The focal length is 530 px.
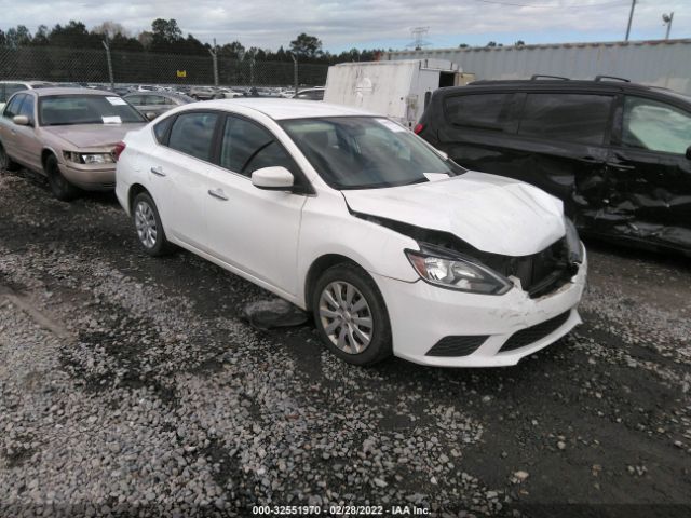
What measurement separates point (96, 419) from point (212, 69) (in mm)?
26984

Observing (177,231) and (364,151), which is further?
(177,231)

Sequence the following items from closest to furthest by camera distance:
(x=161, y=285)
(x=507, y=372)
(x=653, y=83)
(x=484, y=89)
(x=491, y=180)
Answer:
(x=507, y=372)
(x=491, y=180)
(x=161, y=285)
(x=484, y=89)
(x=653, y=83)

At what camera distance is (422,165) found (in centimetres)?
418

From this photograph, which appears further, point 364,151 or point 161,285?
point 161,285

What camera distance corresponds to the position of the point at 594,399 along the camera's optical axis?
10.4ft

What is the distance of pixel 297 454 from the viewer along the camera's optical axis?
8.82 feet

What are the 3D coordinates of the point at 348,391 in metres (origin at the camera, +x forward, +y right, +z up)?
(3.23, 0.02, -0.81)

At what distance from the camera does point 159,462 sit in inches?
103

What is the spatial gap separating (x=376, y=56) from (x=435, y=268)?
61.7 feet

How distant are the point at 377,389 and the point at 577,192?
12.1ft

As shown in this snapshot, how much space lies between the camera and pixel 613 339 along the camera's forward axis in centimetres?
390

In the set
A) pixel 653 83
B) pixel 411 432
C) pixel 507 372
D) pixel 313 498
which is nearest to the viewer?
pixel 313 498

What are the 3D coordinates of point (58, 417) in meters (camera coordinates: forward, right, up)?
(2.95, -1.60, -0.88)

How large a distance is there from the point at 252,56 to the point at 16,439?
39226 millimetres

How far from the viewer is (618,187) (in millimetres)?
5418

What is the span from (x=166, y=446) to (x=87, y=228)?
4.72 m

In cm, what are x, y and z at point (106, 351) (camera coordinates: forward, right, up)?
(364, -165, -64)

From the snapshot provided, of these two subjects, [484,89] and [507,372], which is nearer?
[507,372]

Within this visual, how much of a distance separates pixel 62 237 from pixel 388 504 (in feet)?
17.8

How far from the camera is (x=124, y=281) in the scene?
490 cm

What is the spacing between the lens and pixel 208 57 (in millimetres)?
26672

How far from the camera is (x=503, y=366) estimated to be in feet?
10.5
